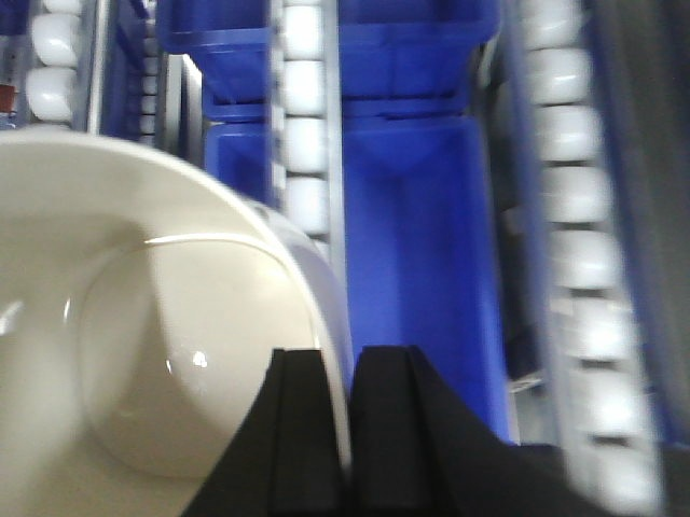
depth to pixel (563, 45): 29.0 cm
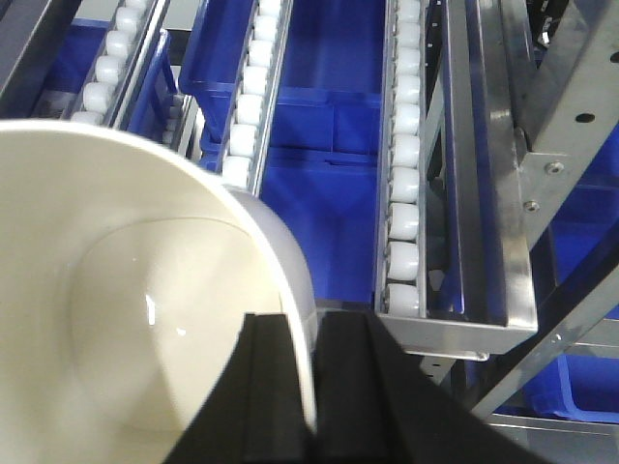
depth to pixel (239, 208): 10.3 cm
